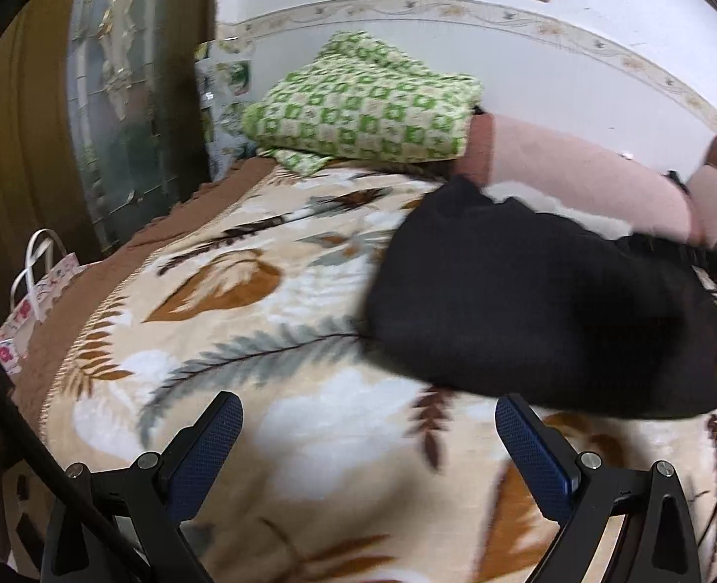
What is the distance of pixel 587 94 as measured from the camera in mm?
578

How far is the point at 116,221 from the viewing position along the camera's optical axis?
67.6cm

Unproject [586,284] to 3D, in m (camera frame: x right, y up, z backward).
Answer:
(0.194, 0.009, -0.209)

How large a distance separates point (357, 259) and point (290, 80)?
59.1cm

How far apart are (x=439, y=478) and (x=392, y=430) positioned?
0.153ft

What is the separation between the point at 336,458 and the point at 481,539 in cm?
10.7

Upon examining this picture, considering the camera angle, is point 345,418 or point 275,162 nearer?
point 345,418

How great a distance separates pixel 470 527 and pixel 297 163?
696 millimetres

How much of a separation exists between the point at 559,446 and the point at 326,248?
0.355 m

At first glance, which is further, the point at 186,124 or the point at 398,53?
the point at 186,124

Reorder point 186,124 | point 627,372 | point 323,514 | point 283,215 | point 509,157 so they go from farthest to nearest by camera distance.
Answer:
point 186,124 > point 509,157 > point 283,215 > point 627,372 > point 323,514

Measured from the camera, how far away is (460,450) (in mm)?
178

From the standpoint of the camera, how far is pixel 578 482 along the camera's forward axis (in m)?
0.051

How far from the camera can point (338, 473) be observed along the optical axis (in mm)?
165

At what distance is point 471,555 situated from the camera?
0.119 meters

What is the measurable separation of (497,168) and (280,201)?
46.2 cm

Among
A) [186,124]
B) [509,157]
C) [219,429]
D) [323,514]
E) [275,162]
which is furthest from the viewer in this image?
[186,124]

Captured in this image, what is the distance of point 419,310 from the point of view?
21.9 centimetres

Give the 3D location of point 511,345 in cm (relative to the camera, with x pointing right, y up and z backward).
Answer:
(10.7, -3.7, -19.2)

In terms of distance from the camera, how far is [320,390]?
0.215 meters

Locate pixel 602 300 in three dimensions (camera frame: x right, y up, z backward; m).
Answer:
(0.204, -0.005, -0.196)

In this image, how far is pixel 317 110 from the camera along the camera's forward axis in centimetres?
57.3

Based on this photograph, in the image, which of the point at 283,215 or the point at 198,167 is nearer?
the point at 283,215
